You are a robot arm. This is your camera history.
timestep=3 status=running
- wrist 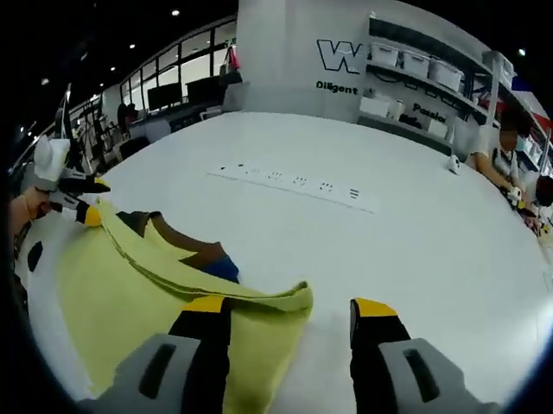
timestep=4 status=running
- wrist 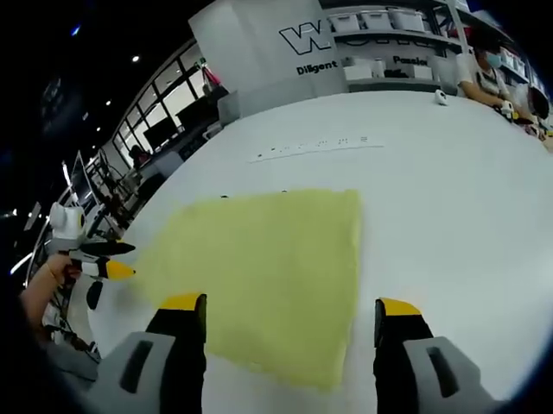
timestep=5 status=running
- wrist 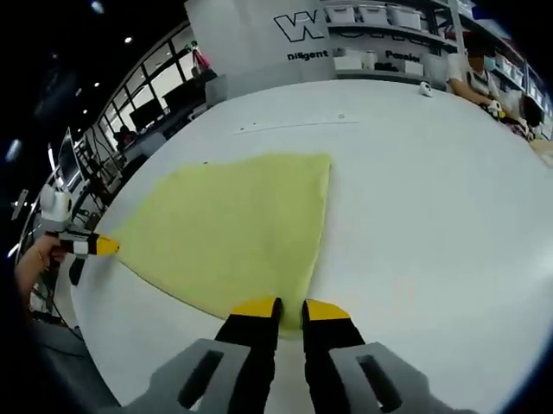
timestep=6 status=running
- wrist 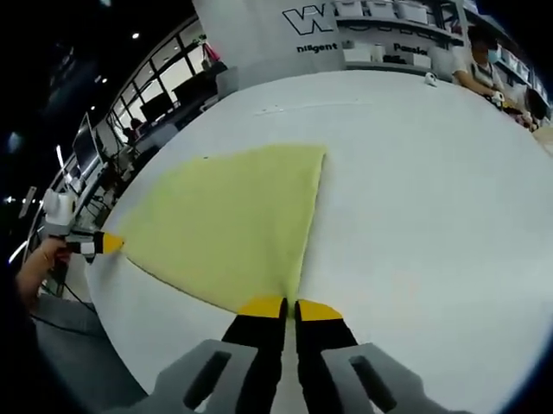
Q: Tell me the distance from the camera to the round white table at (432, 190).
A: Around 14.5 cm.
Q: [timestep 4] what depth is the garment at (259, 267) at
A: Around 18.5 cm.
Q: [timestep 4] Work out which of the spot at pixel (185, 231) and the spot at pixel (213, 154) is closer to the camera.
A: The spot at pixel (185, 231).
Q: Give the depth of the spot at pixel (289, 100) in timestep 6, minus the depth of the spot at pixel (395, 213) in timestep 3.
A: 21.1 cm.
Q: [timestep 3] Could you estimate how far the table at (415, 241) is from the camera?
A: Around 18.5 cm.
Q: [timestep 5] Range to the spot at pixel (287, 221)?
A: Around 16.2 cm.
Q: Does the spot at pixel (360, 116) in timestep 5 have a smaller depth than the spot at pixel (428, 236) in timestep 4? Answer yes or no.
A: No.
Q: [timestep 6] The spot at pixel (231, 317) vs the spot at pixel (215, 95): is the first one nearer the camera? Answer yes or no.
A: Yes.
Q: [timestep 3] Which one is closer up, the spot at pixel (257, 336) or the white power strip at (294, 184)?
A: The spot at pixel (257, 336).
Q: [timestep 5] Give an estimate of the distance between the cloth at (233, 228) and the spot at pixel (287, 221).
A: Around 5.5 cm.
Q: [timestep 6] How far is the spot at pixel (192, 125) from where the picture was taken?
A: Around 62.7 cm.
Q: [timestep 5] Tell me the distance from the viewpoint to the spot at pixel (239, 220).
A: Around 17.8 cm.
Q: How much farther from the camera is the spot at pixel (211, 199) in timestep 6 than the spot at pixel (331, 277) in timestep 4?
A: 6.7 cm.
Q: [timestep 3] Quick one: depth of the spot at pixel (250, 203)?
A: Around 23.4 cm.
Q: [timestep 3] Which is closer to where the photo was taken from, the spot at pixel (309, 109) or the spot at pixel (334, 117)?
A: The spot at pixel (309, 109).
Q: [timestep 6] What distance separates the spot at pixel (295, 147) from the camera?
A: Around 24.5 cm.
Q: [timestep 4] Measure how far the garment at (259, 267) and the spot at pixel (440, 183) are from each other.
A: Around 25.4 cm.
